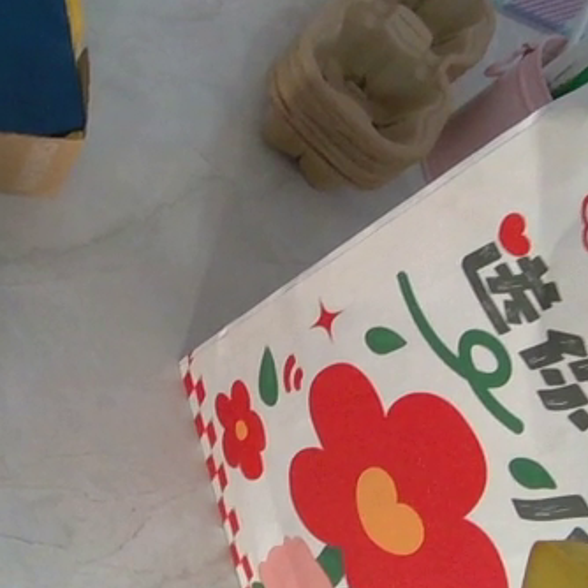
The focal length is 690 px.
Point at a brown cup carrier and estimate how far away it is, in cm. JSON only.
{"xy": [377, 30], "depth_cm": 44.2}
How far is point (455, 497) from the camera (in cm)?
22.5
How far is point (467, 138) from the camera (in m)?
0.51
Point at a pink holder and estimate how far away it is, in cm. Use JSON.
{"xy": [518, 92], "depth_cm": 46.7}
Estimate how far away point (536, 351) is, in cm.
19.3
